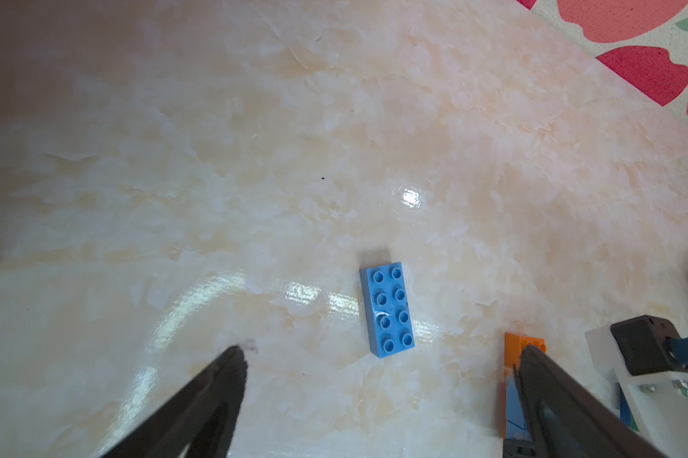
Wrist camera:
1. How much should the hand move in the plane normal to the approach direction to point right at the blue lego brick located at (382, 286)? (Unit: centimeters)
It's 0.2 cm left and 7.6 cm down in the gripper's frame.
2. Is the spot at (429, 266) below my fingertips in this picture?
No.
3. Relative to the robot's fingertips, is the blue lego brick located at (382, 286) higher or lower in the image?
The blue lego brick located at (382, 286) is higher in the image.
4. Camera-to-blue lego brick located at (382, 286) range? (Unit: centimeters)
I'd estimate 23.0 cm.
